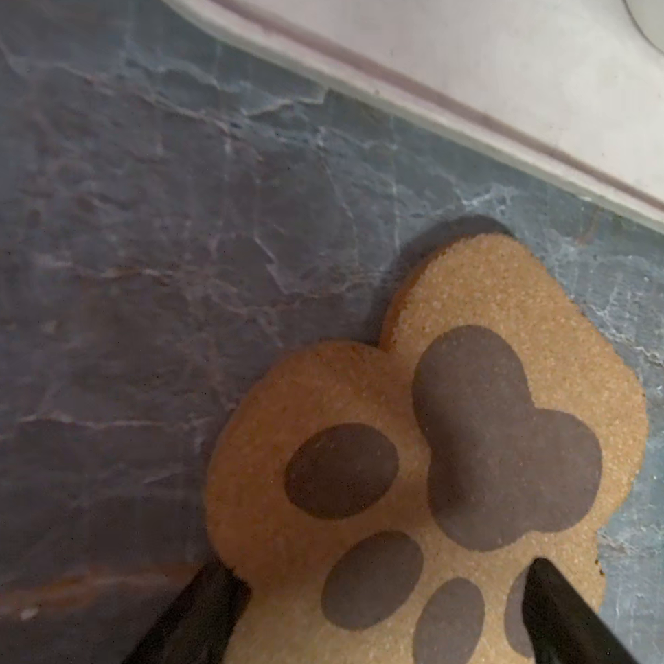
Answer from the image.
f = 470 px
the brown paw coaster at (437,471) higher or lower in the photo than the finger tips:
higher
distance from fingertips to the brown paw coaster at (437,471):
1in
